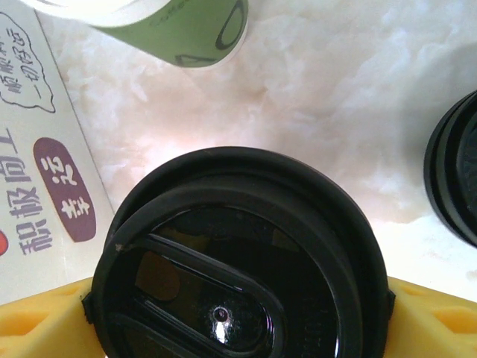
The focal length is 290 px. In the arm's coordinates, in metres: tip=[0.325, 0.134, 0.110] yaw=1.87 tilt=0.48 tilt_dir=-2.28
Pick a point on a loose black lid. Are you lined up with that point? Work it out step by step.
Loose black lid: pixel (456, 179)
Going straight down, the gripper lands at: (240, 293)
Gap right in the picture: about 0.084 m
Gap up in the picture: about 0.035 m
Picture right, in the arm's axes = (cos(yaw), sin(yaw)) = (cos(1.87), sin(1.87)) = (-0.295, 0.956)
Picture up, in the arm's axes = (-sin(yaw), cos(yaw)) = (-0.956, -0.295)
Move = gap right * picture right + gap up * picture up = 0.084 * (-0.295, 0.956) + 0.035 * (-0.956, -0.295) = (-0.058, 0.070) m
Target = tip + move = (0.325, 0.134) + (-0.058, 0.070) = (0.267, 0.204) m
Distance to move = sqrt((-0.058)^2 + 0.070^2) = 0.091 m
Lined up (within 0.02 m)? 0.091 >= 0.02, so no
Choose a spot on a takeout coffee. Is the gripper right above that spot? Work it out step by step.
Takeout coffee: pixel (239, 231)
Going straight down, the gripper lands at: (240, 293)
Gap right in the picture: about 0.005 m
Gap up in the picture: about 0.025 m
Picture right, in the arm's axes = (cos(yaw), sin(yaw)) = (cos(1.87), sin(1.87)) = (-0.295, 0.956)
Picture up, in the arm's axes = (-sin(yaw), cos(yaw)) = (-0.956, -0.295)
Move = gap right * picture right + gap up * picture up = 0.005 * (-0.295, 0.956) + 0.025 * (-0.956, -0.295) = (-0.025, -0.003) m
Target = tip + move = (0.325, 0.134) + (-0.025, -0.003) = (0.300, 0.131) m
Distance to move = sqrt((-0.025)^2 + (-0.003)^2) = 0.025 m
Lined up (within 0.02 m)? 0.025 >= 0.02, so no
